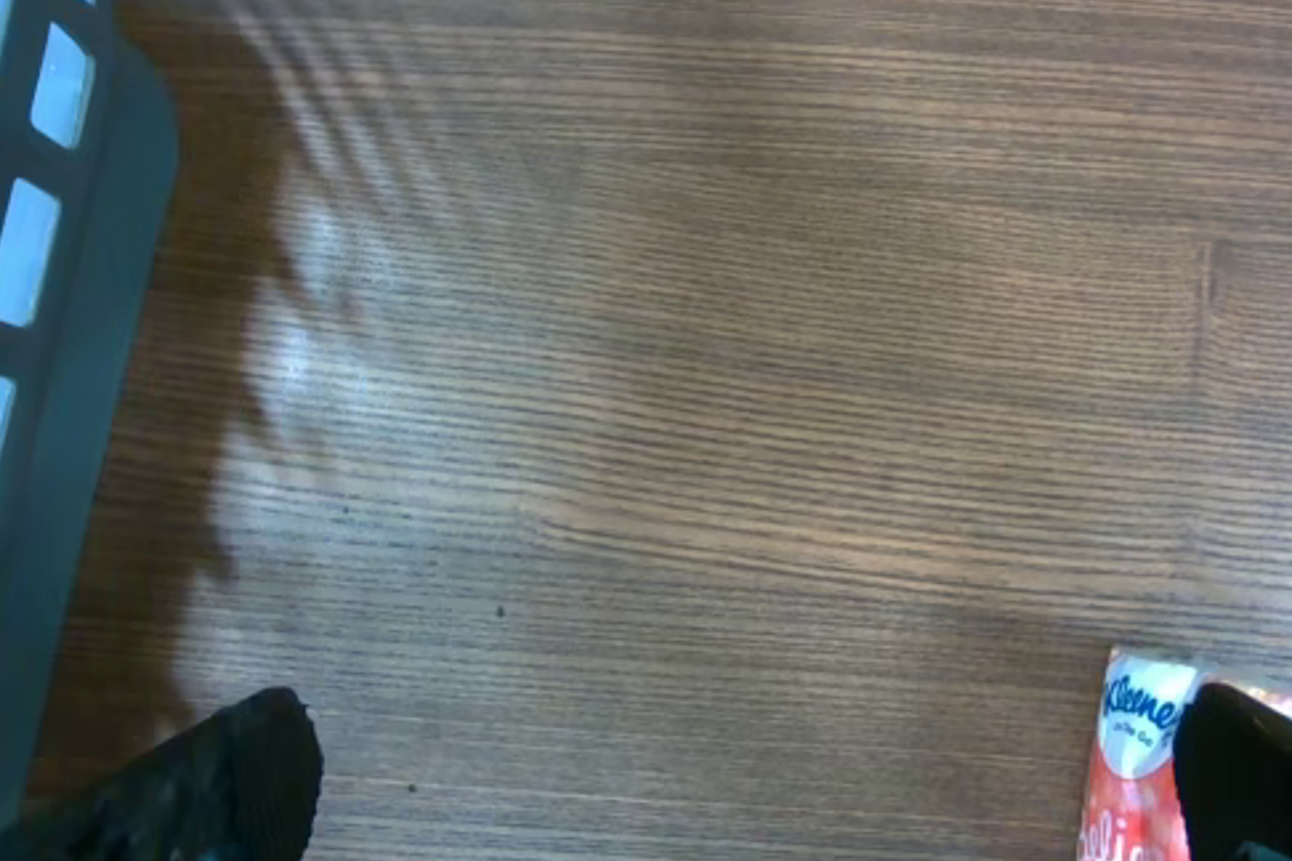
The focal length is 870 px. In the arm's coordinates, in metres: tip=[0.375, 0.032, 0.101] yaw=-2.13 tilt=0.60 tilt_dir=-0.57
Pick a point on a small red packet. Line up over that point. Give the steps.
Small red packet: pixel (1131, 851)
Going straight down, the gripper lands at: (745, 639)
Gap right in the image ~ 0.079 m
Gap up in the image ~ -0.039 m
Image right, in the arm's axes = (cos(yaw), sin(yaw)) = (cos(-2.13), sin(-2.13)) = (-0.531, -0.848)
Image up, in the arm's axes = (-sin(yaw), cos(yaw)) = (0.848, -0.531)
Move = gap right * image right + gap up * image up = 0.079 * (-0.531, -0.848) + (-0.039) * (0.848, -0.531) = (-0.075, -0.046) m
Goal = tip + move = (0.375, 0.032) + (-0.075, -0.046) = (0.300, -0.014) m
Distance to move = sqrt((-0.075)**2 + (-0.046)**2) = 0.088 m
Lined up before moving (within 0.02 m)? 0.088 >= 0.02, so no
